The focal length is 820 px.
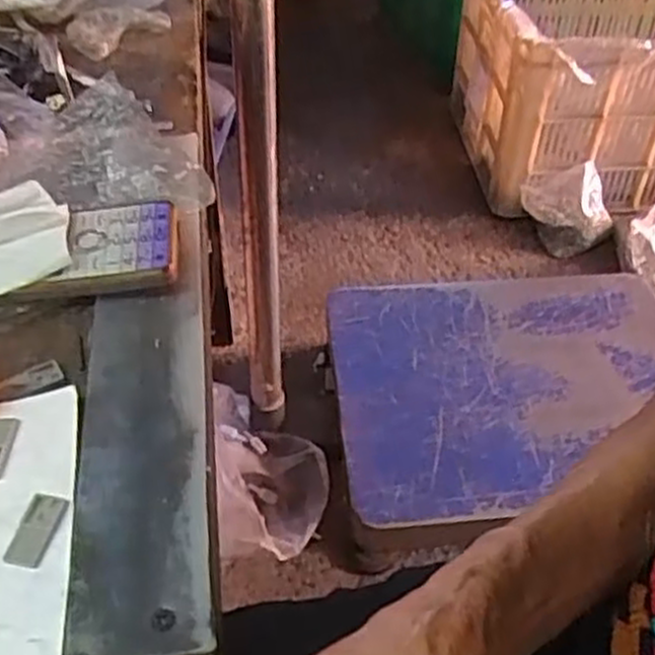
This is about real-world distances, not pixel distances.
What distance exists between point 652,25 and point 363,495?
1.351m

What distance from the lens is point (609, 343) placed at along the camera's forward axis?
117.9cm

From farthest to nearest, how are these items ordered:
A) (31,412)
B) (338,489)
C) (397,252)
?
1. (397,252)
2. (338,489)
3. (31,412)

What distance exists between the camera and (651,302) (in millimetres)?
1241

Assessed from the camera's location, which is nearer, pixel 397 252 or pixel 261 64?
pixel 261 64

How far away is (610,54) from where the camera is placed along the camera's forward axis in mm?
1316

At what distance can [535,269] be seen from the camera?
4.911 ft

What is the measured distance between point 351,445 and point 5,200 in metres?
0.661

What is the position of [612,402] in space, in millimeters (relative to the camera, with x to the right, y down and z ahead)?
(394, 103, 1108)

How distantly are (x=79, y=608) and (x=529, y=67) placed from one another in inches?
47.78

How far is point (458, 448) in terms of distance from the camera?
1044 millimetres

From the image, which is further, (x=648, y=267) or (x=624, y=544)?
(x=648, y=267)

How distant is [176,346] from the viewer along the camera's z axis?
40.0 centimetres

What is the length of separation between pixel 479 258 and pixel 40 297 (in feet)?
3.840

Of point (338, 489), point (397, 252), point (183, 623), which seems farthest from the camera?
point (397, 252)

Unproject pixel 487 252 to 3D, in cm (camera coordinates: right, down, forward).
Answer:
(30.0, -14.0, 151.0)

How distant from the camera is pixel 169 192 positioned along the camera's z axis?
47.4cm

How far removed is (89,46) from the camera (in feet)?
2.102

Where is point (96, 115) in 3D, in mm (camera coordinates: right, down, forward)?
(-135, -125, 484)

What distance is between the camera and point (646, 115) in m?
1.440

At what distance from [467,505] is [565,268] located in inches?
26.58

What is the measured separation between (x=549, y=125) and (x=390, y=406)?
2.122 feet

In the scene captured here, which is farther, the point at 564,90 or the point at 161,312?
the point at 564,90
